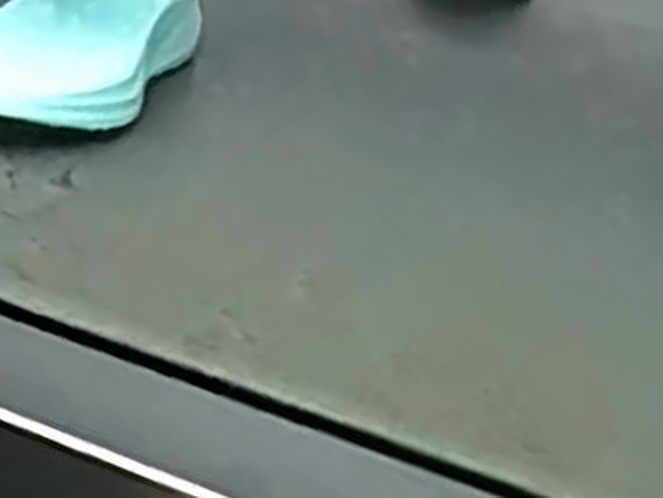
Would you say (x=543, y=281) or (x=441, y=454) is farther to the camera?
(x=543, y=281)

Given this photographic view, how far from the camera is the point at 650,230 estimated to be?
50.1cm

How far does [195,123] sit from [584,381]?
217mm

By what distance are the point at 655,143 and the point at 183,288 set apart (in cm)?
25.8

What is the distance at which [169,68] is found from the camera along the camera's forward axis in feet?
1.909

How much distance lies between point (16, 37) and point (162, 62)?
0.062 meters

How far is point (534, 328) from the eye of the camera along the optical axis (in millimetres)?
422

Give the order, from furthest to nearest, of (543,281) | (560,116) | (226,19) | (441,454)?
(226,19) > (560,116) > (543,281) > (441,454)

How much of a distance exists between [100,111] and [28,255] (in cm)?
10.0

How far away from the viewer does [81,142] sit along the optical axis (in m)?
0.504

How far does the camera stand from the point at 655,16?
0.779m

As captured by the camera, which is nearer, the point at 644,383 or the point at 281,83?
the point at 644,383

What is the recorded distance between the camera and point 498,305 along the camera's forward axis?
0.431 meters

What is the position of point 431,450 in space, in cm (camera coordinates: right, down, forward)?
(2.5, 5.1, 34.8)

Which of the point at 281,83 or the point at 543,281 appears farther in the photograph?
the point at 281,83

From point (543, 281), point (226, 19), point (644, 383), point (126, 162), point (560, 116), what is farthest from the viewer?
point (226, 19)

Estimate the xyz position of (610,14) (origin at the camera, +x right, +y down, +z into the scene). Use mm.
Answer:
(152, -128, 771)

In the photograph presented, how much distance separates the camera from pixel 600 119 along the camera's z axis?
60.7 centimetres

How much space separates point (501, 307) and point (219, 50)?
0.252 m

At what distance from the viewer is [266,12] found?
692 mm

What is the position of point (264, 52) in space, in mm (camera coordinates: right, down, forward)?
(-32, -91, 640)

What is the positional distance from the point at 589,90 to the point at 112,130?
0.243 metres

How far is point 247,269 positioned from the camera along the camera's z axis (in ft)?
1.429
